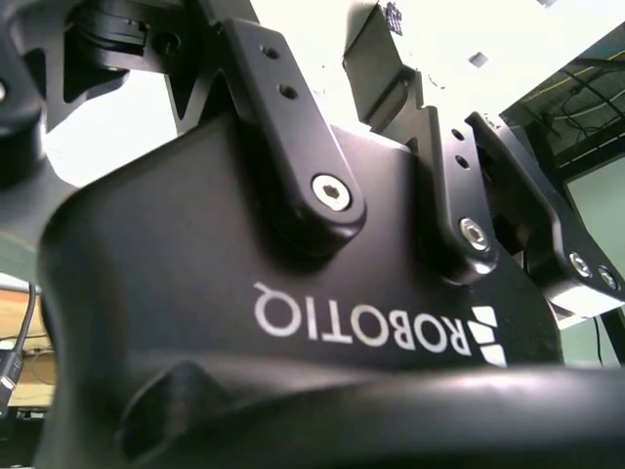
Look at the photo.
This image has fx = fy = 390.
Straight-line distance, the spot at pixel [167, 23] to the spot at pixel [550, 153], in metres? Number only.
1.560
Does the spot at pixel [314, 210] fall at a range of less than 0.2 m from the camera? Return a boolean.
True
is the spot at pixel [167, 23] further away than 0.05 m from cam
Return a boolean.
True
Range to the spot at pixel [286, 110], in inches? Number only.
3.3
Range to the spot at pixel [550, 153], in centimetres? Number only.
136.9
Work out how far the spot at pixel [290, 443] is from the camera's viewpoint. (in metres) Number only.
0.051
